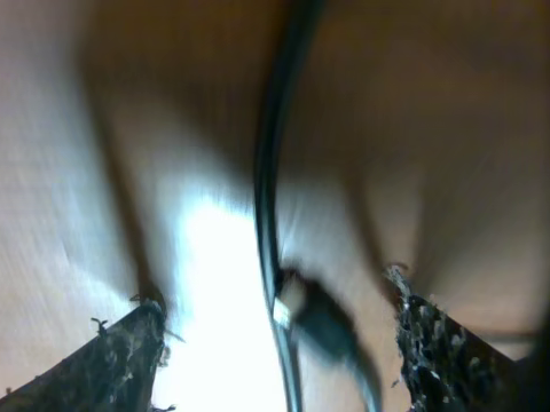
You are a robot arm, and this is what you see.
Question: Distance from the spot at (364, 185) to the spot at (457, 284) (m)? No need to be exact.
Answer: They're about 0.04 m apart.

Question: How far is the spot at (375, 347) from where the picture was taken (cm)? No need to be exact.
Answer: The camera is 11 cm from the spot at (375, 347).

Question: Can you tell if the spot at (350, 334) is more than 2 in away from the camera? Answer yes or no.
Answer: yes

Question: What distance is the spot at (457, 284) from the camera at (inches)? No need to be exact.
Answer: Estimated at 4 in.

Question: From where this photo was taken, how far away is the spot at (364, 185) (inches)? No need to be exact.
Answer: 3 in or so.

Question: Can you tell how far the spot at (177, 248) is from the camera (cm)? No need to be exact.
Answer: Close to 8 cm.

